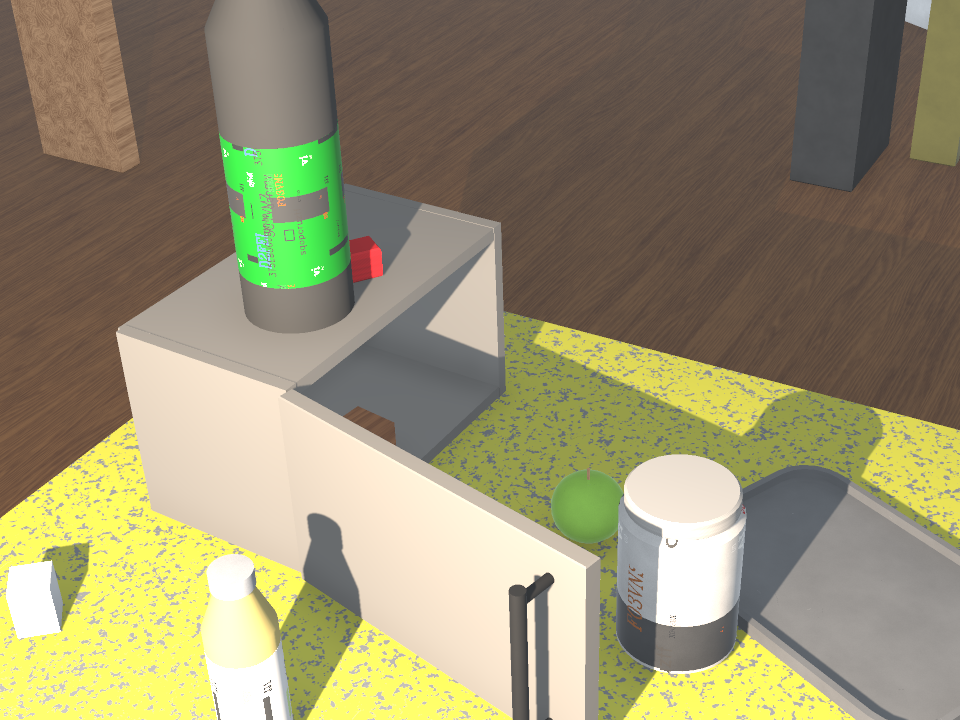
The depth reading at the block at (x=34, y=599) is 106.5cm.
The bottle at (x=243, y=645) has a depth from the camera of 91.1cm.
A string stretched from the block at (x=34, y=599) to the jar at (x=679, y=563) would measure 48.0cm.
